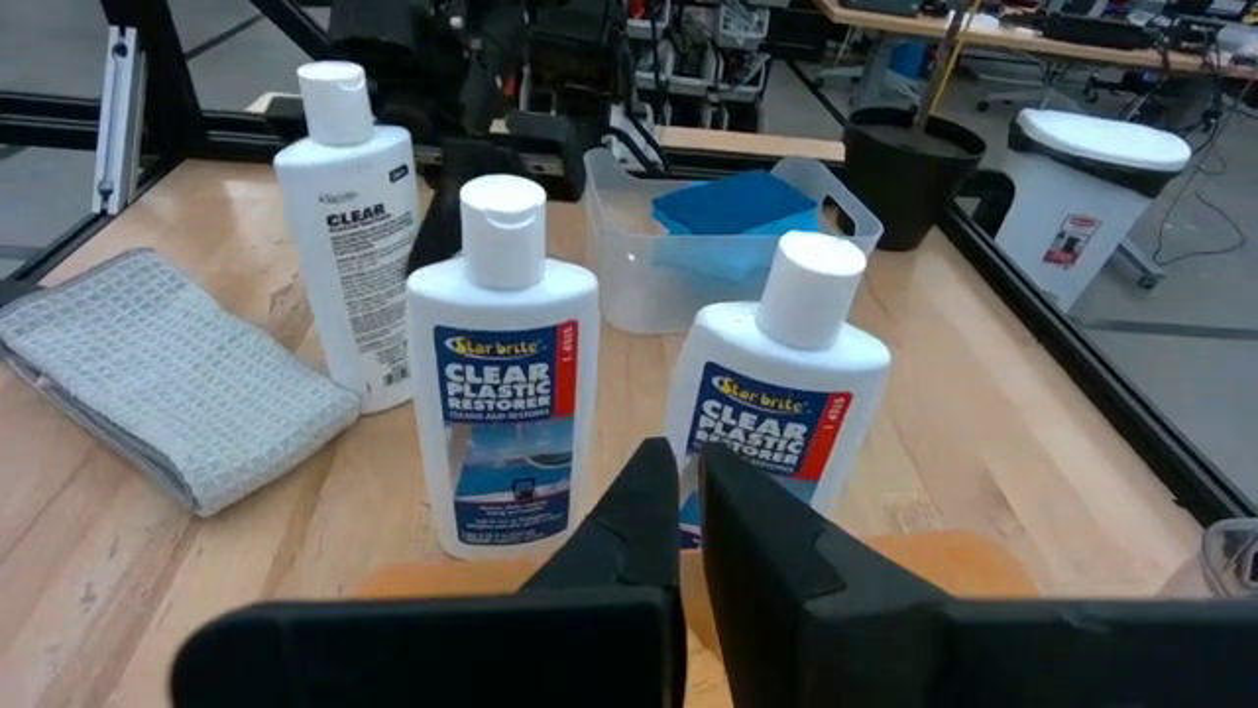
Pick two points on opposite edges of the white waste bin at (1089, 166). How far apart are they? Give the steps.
True span ≈ 45.1 cm
Edges: (1010, 134), (1128, 229)
Span in the image = √((1128 - 1010)² + (229 - 134)²) = 151 px
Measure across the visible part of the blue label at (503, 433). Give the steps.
True span ≈ 4.8 cm
Edges: (447, 436), (573, 431)
Span in the image = √((573 - 447)² + (436 - 431)²) = 126 px
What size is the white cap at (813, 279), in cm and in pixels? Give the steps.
True span ≈ 3.5 cm
Edges: (793, 345), (827, 236)
Span in the image = √((827 - 793)² + (345 - 236)²) = 114 px
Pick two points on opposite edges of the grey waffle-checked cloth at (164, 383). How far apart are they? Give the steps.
True span ≈ 9.7 cm
Edges: (116, 450), (219, 309)
Span in the image = √((219 - 116)² + (450 - 309)²) = 175 px
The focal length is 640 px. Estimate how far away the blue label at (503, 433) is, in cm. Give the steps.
Depth = focal length × true span / span in the image = 640 × 4.8 / 126 = 24.4 cm
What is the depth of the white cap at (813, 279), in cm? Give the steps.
Depth = focal length × true span / span in the image = 640 × 3.5 / 114 = 19.6 cm
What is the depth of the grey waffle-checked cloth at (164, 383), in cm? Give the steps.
Depth = focal length × true span / span in the image = 640 × 9.7 / 175 = 35.5 cm
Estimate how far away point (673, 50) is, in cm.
210.9
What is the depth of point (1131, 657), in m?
0.036
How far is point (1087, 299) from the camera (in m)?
2.310
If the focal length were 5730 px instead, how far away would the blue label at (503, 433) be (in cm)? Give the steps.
Depth = focal length × true span / span in the image = 5730 × 4.8 / 126 = 218.3 cm
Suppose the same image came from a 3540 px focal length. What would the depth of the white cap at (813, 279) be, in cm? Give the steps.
Depth = focal length × true span / span in the image = 3540 × 3.5 / 114 = 108.7 cm
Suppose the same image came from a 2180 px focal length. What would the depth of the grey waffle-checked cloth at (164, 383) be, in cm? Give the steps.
Depth = focal length × true span / span in the image = 2180 × 9.7 / 175 = 120.8 cm
